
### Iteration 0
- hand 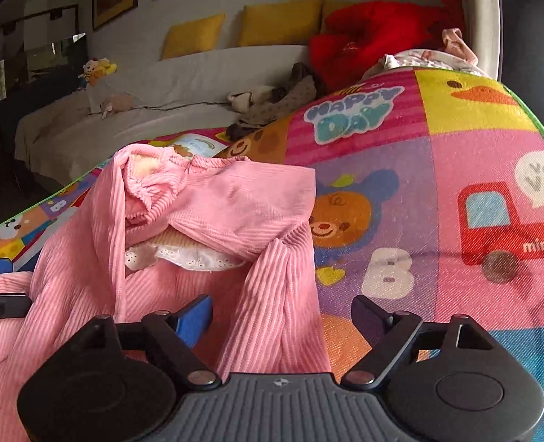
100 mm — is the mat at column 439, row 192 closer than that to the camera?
No

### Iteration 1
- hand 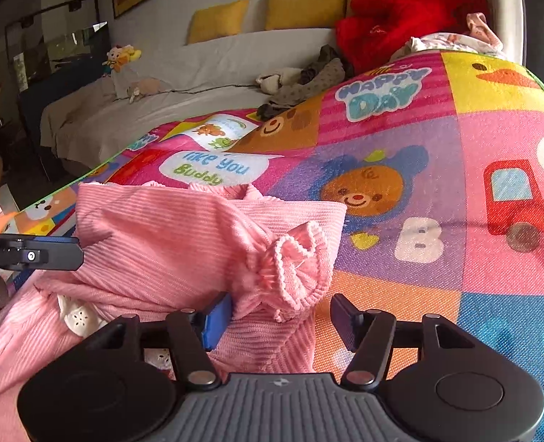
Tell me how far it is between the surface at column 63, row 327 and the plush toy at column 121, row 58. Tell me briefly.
~2234 mm
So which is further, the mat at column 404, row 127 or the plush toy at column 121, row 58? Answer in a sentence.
I think the plush toy.
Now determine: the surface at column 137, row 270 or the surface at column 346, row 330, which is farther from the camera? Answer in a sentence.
The more distant is the surface at column 137, row 270.
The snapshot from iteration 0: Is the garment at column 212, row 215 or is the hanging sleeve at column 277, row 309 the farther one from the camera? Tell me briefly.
Looks like the garment.

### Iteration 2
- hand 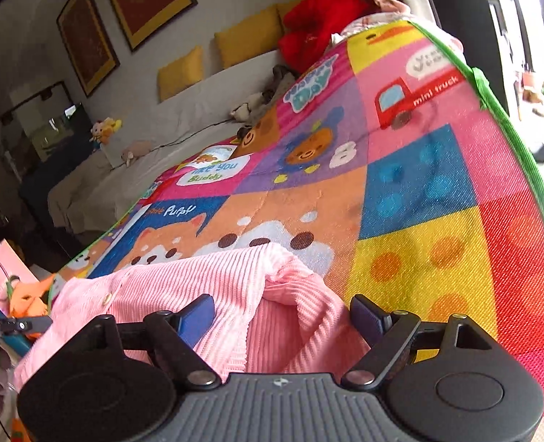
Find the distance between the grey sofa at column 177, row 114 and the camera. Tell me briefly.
Estimated at 1459 mm.
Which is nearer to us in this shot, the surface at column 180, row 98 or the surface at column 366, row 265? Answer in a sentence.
It looks like the surface at column 366, row 265 is nearer.

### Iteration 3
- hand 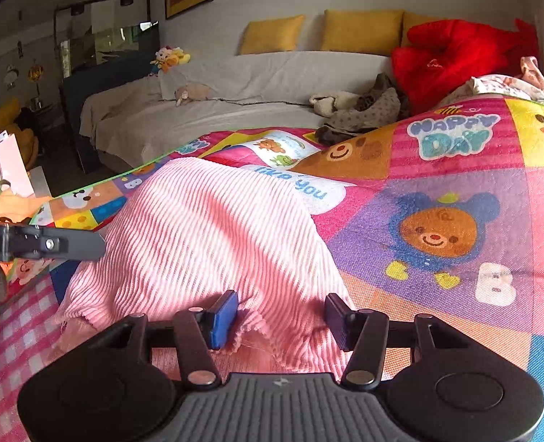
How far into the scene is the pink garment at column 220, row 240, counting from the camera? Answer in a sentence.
I'd say 152 mm.
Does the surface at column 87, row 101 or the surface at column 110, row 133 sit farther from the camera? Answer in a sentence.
The surface at column 87, row 101 lies farther out.
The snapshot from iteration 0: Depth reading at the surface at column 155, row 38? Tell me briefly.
About 1348 mm.
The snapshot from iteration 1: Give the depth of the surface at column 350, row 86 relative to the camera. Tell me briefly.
355 mm from the camera.
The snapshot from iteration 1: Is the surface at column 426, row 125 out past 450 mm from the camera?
No
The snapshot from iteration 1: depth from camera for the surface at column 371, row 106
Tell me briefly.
311 mm from the camera.
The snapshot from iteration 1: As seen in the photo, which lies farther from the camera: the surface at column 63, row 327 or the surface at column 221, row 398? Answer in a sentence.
That's the surface at column 63, row 327.
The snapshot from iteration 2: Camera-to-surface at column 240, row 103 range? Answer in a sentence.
It's roughly 1214 mm from the lens.
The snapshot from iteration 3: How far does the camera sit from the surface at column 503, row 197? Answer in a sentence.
Its depth is about 200 mm.
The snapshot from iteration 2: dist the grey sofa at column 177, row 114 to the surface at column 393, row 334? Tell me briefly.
Around 1659 mm.
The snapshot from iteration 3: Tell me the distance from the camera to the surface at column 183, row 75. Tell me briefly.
Close to 1646 mm.
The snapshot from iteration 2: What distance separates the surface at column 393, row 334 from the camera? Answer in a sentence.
The camera is 72 mm from the surface at column 393, row 334.
